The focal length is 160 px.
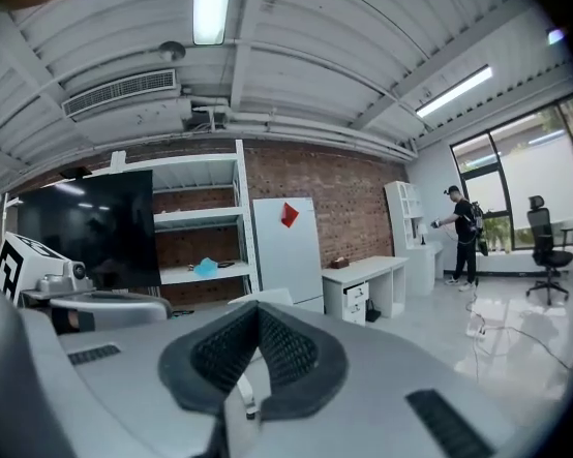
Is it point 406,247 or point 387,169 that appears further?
point 387,169

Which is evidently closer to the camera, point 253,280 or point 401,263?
point 253,280

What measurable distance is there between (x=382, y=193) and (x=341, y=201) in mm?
1012

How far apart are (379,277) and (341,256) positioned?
1.813 ft

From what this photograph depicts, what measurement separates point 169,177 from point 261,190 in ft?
3.199

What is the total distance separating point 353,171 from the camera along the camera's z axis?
234.5 cm

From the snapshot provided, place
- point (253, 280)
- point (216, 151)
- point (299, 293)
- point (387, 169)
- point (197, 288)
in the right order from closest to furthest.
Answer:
1. point (253, 280)
2. point (299, 293)
3. point (197, 288)
4. point (216, 151)
5. point (387, 169)

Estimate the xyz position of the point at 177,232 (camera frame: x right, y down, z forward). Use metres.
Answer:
(-1.107, 0.032, 1.353)

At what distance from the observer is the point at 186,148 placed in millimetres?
1437

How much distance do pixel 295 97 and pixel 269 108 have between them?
1.142 feet

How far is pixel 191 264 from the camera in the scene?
1.390 m

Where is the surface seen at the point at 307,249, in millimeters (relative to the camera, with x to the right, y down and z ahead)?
(168, 163, 1226)

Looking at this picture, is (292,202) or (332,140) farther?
(332,140)

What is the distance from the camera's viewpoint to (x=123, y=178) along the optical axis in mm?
592

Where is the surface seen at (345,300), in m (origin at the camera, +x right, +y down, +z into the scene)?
(0.584, 0.678, 1.405)

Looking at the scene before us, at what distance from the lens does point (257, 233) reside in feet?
3.567

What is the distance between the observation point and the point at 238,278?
1.568 m

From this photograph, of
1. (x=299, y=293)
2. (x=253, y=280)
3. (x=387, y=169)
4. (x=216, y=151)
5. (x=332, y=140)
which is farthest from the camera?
(x=387, y=169)

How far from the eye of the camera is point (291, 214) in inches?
46.82

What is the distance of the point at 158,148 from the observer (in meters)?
1.305

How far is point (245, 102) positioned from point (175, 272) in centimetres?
197.4

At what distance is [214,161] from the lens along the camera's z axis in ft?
3.284

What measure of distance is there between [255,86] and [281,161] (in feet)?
3.067
